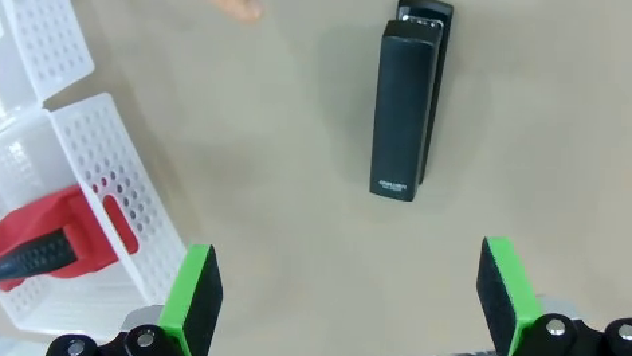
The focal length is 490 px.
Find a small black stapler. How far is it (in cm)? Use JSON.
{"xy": [415, 38], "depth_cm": 23.4}
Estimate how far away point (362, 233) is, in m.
0.352
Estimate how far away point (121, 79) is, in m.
0.364
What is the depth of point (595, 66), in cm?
26.6
